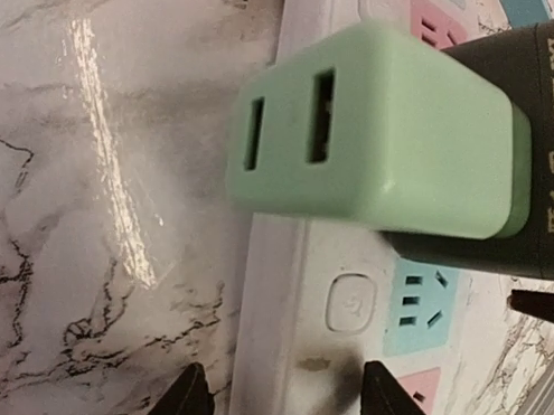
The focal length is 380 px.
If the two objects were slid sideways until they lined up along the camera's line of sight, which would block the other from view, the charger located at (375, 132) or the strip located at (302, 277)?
the charger
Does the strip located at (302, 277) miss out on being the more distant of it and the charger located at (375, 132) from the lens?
no
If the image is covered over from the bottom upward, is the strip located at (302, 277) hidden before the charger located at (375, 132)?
yes
